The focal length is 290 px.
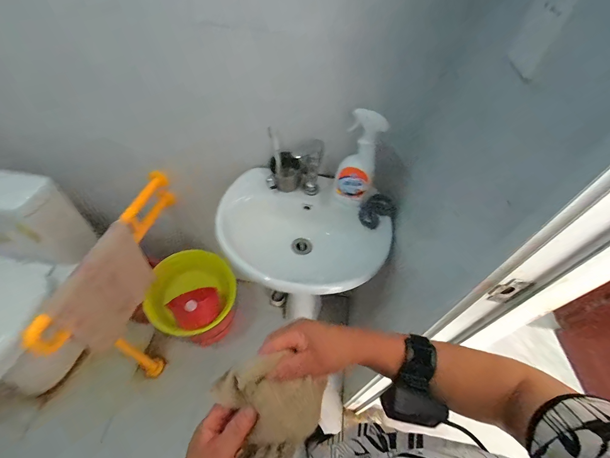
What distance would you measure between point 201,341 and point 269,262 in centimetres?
61.8

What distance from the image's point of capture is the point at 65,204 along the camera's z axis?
0.946 meters

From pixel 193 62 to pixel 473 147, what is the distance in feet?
2.289

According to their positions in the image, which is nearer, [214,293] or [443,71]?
[443,71]

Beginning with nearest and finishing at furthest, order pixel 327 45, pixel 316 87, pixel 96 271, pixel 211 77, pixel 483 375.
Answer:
1. pixel 483 375
2. pixel 327 45
3. pixel 316 87
4. pixel 211 77
5. pixel 96 271

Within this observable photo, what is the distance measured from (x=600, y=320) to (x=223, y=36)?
905mm

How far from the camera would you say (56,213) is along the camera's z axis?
0.932 meters

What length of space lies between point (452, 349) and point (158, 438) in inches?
48.97

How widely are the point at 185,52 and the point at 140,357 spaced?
1.108 meters

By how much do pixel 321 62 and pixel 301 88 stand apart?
0.271 ft

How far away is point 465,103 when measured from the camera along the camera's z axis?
49.1 cm

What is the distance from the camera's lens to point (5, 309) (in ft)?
3.567

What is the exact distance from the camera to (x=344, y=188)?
81.2 cm

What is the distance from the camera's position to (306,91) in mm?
712

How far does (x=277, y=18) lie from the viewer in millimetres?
648

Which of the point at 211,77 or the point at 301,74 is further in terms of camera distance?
the point at 211,77

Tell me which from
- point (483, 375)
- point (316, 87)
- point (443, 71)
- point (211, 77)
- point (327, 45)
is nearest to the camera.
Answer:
point (483, 375)

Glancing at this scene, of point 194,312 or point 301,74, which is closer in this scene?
point 301,74

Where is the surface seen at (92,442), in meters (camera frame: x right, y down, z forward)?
(-0.727, 0.731, 0.991)

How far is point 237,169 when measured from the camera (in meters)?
0.901

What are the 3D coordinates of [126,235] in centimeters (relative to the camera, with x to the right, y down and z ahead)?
(-55.5, 2.2, 89.7)

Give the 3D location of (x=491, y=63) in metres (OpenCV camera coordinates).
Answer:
(0.261, -0.231, 0.405)

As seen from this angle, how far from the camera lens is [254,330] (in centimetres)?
130.6
